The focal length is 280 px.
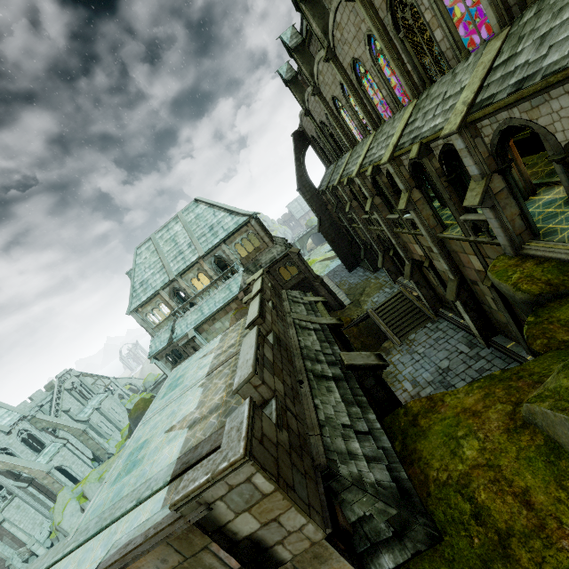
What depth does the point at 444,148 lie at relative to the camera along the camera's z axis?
12.4m

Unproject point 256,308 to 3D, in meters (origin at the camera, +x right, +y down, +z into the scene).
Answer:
(-1.02, 0.89, 10.34)

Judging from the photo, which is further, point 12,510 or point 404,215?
point 12,510

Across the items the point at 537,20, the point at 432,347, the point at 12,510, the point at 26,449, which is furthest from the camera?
the point at 26,449

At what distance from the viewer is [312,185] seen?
3875cm

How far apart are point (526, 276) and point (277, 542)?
11.4 metres

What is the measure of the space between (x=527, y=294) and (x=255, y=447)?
1055cm

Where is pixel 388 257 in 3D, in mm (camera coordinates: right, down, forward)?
(10785, -2824, 29625)

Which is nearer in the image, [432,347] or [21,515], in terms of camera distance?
[432,347]

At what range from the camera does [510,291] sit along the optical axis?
1047 centimetres

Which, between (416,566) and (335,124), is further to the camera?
(335,124)

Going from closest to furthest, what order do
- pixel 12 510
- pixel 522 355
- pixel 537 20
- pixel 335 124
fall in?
pixel 537 20
pixel 522 355
pixel 335 124
pixel 12 510

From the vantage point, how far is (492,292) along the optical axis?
50.6 ft

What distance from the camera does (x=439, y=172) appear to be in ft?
44.0

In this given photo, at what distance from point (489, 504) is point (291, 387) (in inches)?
172

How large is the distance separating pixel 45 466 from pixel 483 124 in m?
51.7

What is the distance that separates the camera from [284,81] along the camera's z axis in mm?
31109

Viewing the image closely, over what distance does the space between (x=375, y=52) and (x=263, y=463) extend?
21.4 meters

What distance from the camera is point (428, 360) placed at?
2170 centimetres

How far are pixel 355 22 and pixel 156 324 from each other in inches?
1307

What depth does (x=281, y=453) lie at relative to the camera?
4.80 metres

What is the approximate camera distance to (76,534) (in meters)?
9.16

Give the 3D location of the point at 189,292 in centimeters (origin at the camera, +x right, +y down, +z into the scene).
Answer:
(-1115, 99, 3350)
